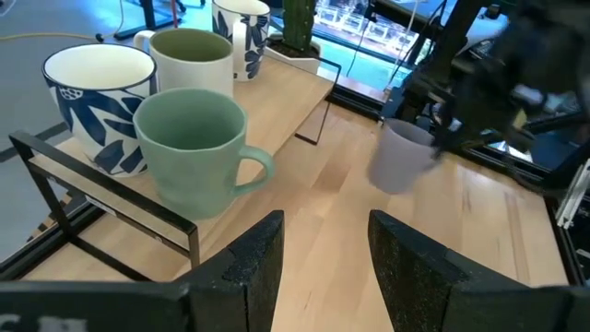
Input: If I pad the canvas so the white mug located at (189, 51) ends up centred, which side needs no padding, right or left? Answer in JSON.
Output: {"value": "right"}
Input: Suppose the picture is drawn on a screen starting at its bottom row. Which shows up first, the white mug located at (189, 51) or the teal green ceramic mug located at (189, 120)? Answer in JSON.
Output: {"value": "the teal green ceramic mug"}
